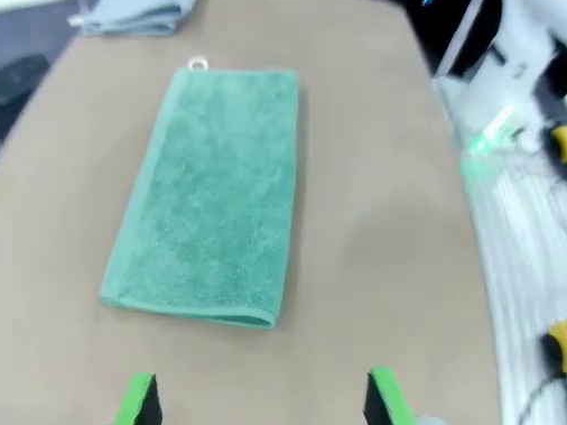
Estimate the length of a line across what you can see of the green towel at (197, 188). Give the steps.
Physical size: about 17.1 cm
Endpoints: (138, 179), (293, 203)
Size in the image = sqrt((293 - 138)^2 + (203 - 179)^2) = 157 px
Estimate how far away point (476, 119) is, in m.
0.701
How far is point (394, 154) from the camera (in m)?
0.482
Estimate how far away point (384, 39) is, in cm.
62.2
